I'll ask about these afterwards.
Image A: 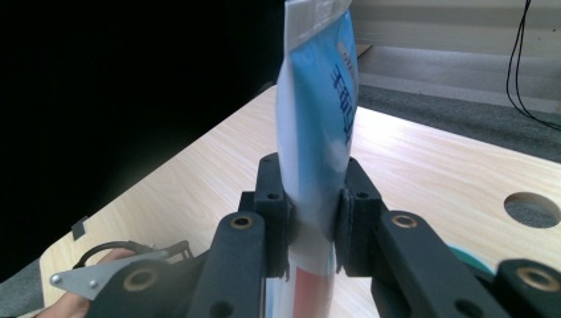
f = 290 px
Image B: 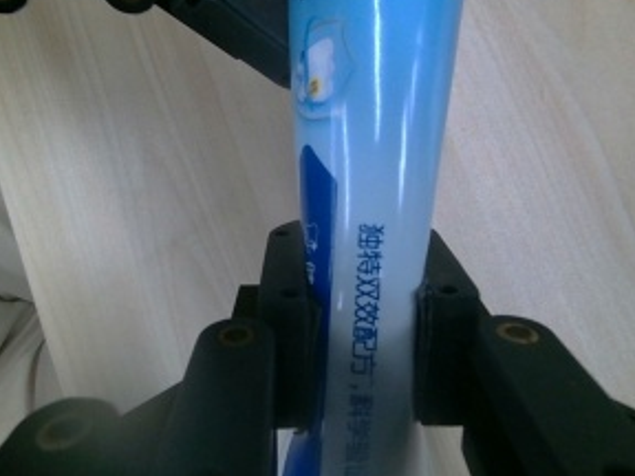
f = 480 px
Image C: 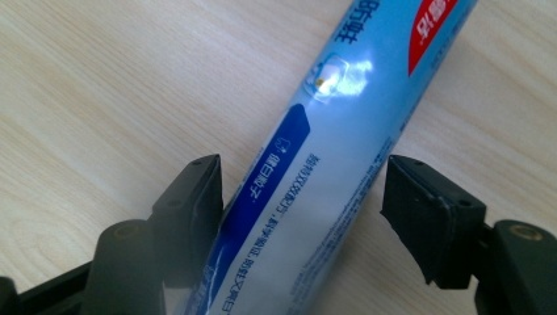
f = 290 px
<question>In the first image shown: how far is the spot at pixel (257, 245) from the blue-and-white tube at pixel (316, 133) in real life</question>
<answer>around 1 inch</answer>
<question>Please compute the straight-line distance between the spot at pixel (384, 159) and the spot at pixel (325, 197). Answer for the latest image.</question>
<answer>around 1 inch</answer>
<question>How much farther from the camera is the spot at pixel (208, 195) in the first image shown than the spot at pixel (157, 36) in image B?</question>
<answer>12 inches</answer>
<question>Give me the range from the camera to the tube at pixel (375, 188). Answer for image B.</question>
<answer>around 3 inches</answer>
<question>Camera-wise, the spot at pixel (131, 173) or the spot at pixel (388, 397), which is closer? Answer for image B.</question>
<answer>the spot at pixel (388, 397)</answer>
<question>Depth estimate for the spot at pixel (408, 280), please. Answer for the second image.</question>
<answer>around 3 inches</answer>
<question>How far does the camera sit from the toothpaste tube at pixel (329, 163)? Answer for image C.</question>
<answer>around 4 inches</answer>
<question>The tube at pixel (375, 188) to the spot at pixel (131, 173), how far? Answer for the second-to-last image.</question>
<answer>around 6 inches</answer>
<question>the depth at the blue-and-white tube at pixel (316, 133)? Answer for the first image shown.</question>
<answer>around 3 inches</answer>
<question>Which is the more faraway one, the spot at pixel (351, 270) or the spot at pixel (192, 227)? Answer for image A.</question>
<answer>the spot at pixel (192, 227)</answer>
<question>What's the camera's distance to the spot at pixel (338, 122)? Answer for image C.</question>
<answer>around 4 inches</answer>
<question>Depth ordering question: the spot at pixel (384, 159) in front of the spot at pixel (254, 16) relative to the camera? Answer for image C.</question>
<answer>yes</answer>
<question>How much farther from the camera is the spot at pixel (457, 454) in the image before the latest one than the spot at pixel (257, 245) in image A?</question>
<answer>4 inches</answer>
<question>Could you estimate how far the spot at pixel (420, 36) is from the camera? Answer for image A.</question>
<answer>around 58 inches</answer>
